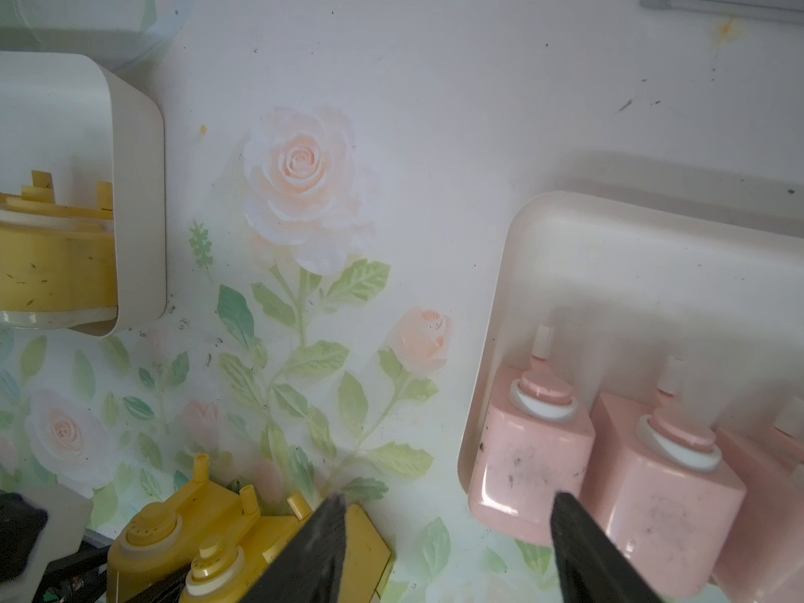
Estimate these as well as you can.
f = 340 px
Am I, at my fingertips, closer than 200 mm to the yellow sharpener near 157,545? no
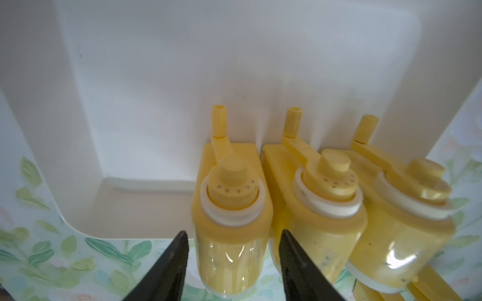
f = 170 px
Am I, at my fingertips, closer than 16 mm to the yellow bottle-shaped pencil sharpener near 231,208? no
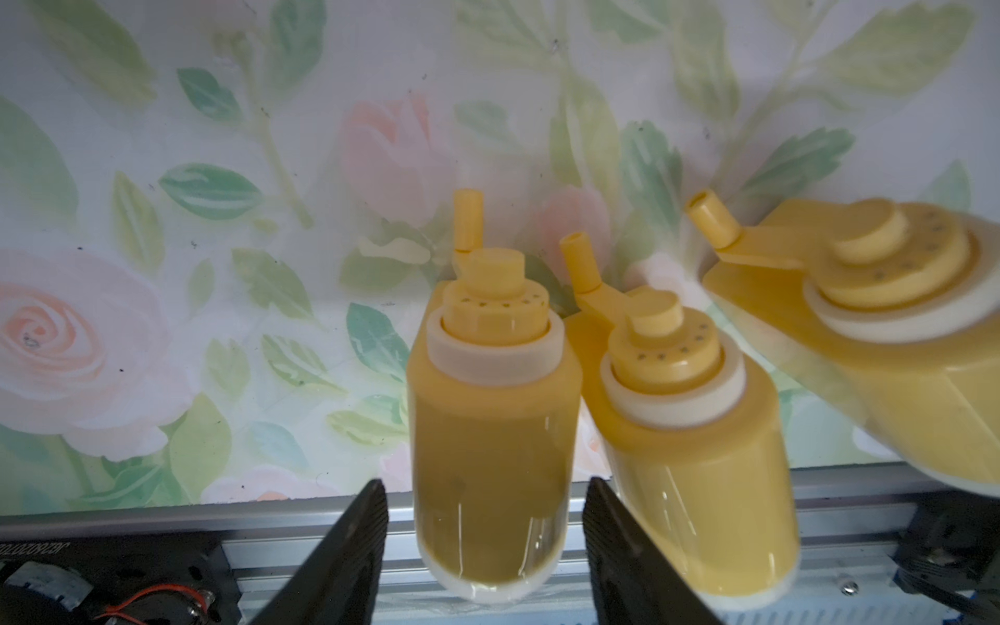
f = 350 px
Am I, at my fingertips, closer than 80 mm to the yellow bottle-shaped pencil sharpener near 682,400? yes
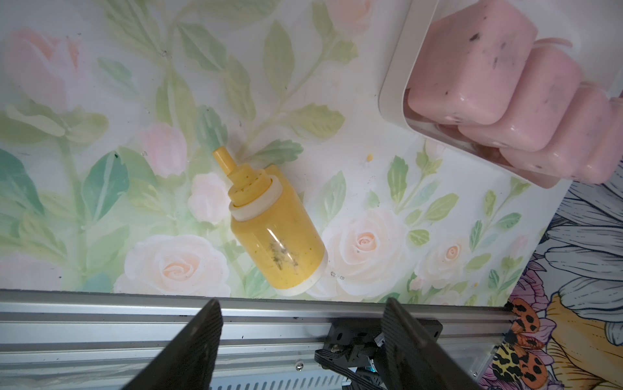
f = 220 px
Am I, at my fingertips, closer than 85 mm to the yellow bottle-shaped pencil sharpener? yes
